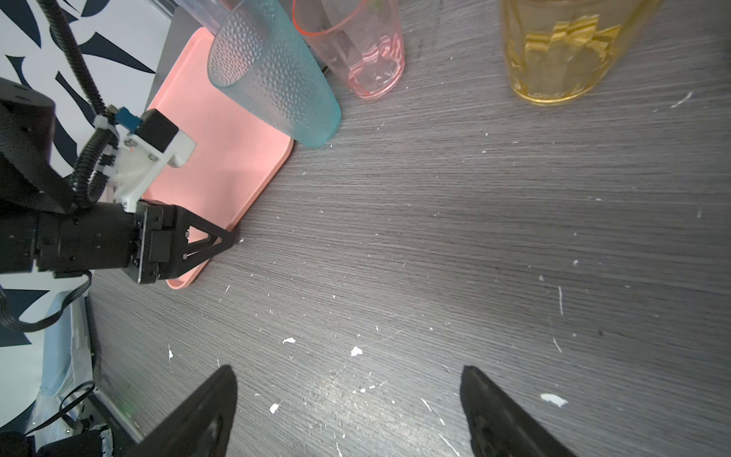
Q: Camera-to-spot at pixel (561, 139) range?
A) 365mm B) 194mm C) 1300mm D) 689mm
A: B
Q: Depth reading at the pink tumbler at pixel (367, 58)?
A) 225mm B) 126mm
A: A
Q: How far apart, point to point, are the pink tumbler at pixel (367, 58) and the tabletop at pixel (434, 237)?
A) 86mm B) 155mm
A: B
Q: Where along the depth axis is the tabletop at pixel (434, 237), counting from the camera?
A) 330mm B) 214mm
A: B
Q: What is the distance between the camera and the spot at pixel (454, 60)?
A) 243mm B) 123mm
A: A
